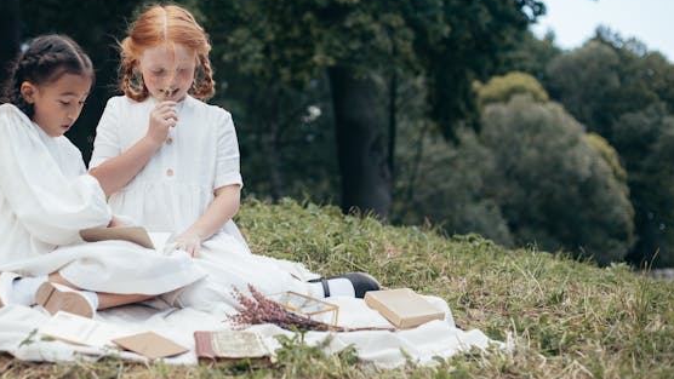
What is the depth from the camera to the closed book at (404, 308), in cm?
386.7
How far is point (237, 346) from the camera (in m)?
3.21
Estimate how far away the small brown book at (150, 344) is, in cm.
318.9
